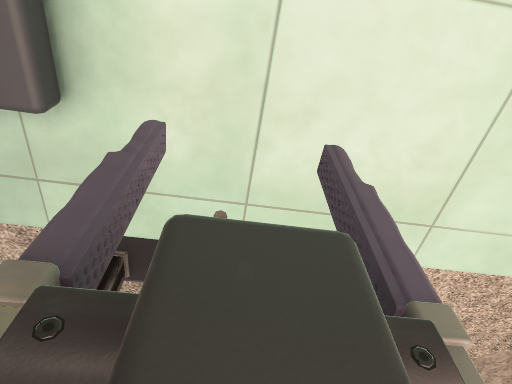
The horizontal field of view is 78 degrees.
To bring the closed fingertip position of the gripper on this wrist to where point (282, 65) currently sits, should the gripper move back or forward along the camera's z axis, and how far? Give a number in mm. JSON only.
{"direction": "forward", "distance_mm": 204}

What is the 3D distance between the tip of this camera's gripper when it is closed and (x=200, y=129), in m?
0.263

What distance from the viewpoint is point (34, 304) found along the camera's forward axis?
5.7cm

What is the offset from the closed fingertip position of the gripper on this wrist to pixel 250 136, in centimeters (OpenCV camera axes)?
(-0.1, -5.0, 25.4)

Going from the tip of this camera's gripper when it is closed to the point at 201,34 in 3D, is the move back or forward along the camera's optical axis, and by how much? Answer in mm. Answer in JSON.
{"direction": "forward", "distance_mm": 186}

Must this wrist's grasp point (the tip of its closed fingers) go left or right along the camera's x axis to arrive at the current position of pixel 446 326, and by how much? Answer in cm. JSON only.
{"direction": "right", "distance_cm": 5.2}

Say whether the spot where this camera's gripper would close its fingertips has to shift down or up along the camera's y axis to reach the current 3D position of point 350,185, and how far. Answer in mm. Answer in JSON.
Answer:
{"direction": "down", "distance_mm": 20}

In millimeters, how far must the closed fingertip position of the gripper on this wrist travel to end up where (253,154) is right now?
270

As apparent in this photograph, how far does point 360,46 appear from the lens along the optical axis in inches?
14.20

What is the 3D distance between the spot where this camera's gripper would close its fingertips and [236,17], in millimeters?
242

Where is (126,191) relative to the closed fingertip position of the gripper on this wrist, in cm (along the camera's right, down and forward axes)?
(-3.9, 2.3, -5.8)

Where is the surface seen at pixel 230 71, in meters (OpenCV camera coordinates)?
(-0.030, -0.142, 0.375)

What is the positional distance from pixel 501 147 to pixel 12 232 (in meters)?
1.823

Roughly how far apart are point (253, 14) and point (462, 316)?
7.092 ft

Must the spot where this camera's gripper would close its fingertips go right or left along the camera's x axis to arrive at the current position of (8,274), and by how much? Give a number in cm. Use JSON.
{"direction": "left", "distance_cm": 4.8}

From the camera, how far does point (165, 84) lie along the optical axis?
1.254 feet

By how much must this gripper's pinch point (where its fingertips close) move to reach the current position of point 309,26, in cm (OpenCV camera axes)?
(6.4, -15.8, 18.2)

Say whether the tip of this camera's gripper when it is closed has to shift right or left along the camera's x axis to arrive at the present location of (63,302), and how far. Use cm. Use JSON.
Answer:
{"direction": "left", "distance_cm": 2.9}

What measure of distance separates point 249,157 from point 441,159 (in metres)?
0.266

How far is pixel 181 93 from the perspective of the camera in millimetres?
388
